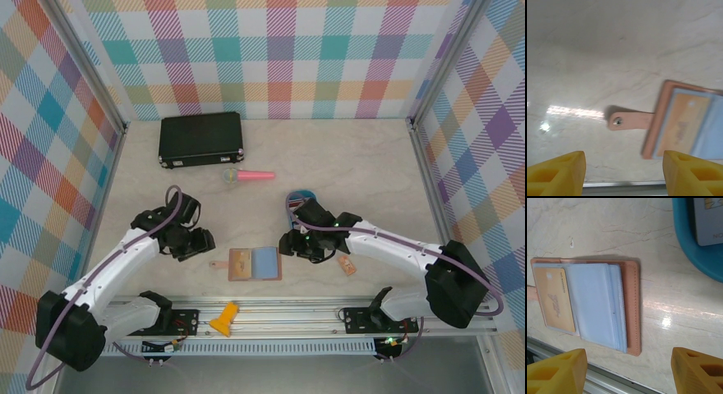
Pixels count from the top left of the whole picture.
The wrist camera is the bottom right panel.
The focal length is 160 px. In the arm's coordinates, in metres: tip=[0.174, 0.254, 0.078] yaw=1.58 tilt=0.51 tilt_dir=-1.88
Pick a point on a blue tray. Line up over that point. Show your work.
Blue tray: at (717, 263)
Spot straight below the gripper: (662, 313)
Offset right in the image ≈ 0.039 m
Offset up in the image ≈ 0.051 m
Image right, in the arm's axes = (cos(yaw), sin(yaw)) = (cos(1.58), sin(1.58)) = (-0.009, 1.000)
Image up, in the arm's axes = (-sin(yaw), cos(yaw)) = (-1.000, -0.009)
Move = offset right * image right + offset up * image up = 0.039 * (-0.009, 1.000) + 0.051 * (-1.000, -0.009) = (-0.051, 0.039) m
Target = tip + move = (0.174, 0.254) + (-0.051, 0.039) = (0.123, 0.293) m
Length of the move = sqrt((-0.051)^2 + 0.039^2) = 0.064 m
Lined up to begin with (within 0.02 m)? 0.064 >= 0.02, so no
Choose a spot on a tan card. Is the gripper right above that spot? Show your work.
Tan card: at (556, 300)
Spot straight below the gripper: (662, 313)
Offset right in the image ≈ -0.139 m
Offset up in the image ≈ -0.006 m (measured in the arm's xy plane; from this camera angle, the point appears above the landing spot)
Image right, in the arm's axes = (cos(yaw), sin(yaw)) = (cos(1.58), sin(1.58)) = (-0.009, 1.000)
Image up, in the arm's axes = (-sin(yaw), cos(yaw)) = (-1.000, -0.009)
Move = offset right * image right + offset up * image up = -0.139 * (-0.009, 1.000) + (-0.006) * (-1.000, -0.009) = (0.007, -0.139) m
Target = tip + move = (0.174, 0.254) + (0.007, -0.139) = (0.181, 0.115) m
Length of the move = sqrt(0.007^2 + (-0.139)^2) = 0.139 m
Lined up (within 0.02 m)? 0.139 >= 0.02, so no
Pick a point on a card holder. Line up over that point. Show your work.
Card holder: at (630, 308)
Spot straight below the gripper: (662, 313)
Offset right in the image ≈ -0.031 m
Offset up in the image ≈ 0.001 m
Image right, in the arm's axes = (cos(yaw), sin(yaw)) = (cos(1.58), sin(1.58)) = (-0.009, 1.000)
Image up, in the arm's axes = (-sin(yaw), cos(yaw)) = (-1.000, -0.009)
Move = offset right * image right + offset up * image up = -0.031 * (-0.009, 1.000) + 0.001 * (-1.000, -0.009) = (-0.001, -0.031) m
Target = tip + move = (0.174, 0.254) + (-0.001, -0.031) = (0.173, 0.223) m
Length of the move = sqrt((-0.001)^2 + (-0.031)^2) = 0.031 m
Lined up to begin with (within 0.02 m)? 0.031 >= 0.02, so no
